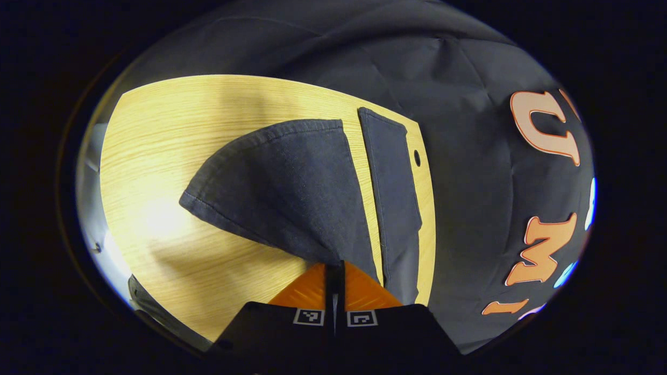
**From this vantage point, how far off is the surface at (239, 158), in inches? Leave out the unit.**
5.3

**Estimate the camera's range to the dark denim jeans @ (283, 188). (Unit: inches) Leave out the unit.**
6.5

**How far is the surface at (377, 75) from me, looking through this camera, in inches? Leave out the unit.**
22.5

**How far into the scene is the surface at (198, 205), counting from the camera, in inches? Leave out the unit.**
4.2

**Less than 10 inches between the lens and the surface at (263, 99)? Reply YES or NO.**
YES

**From where the camera is, is the surface at (291, 117) the more distant one compared to the surface at (435, 197)? Reply YES or NO.**
NO

**depth of the surface at (455, 242)
(Unit: inches) Leave out the unit.**
23.7

**Measure the straight-line distance from the dark denim jeans @ (283, 188) to the surface at (263, 99). (Unit: inches) Leave out the unit.**
4.7

